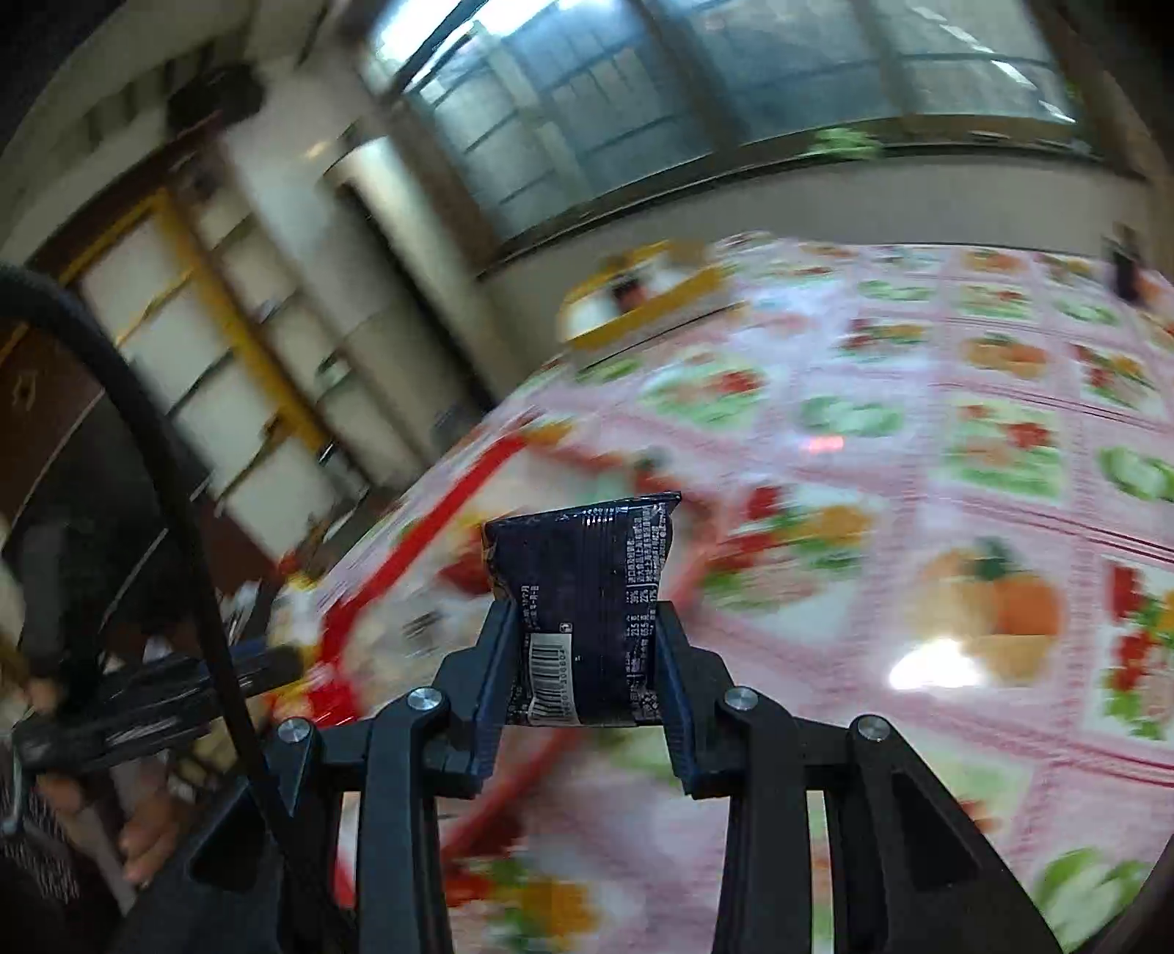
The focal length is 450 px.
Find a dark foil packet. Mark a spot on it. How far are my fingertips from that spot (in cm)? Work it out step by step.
Where the fingertips would meet: pixel (585, 621), depth ≈ 12.9 cm
Dark foil packet: pixel (580, 588), depth ≈ 11.6 cm
Ahead = object depth - fingertip depth = 11.6 - 12.9 = -1.3 cm
Right of the fingertips ≈ -0.1 cm
Down from the fingertips ≈ -1.3 cm
Distance = √(ahead² + right² + down²) = √((-1.3)² + (-0.1)² + (-1.3)²) = 1.8 cm
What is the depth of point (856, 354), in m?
0.325
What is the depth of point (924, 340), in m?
0.295
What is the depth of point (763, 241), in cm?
55.5
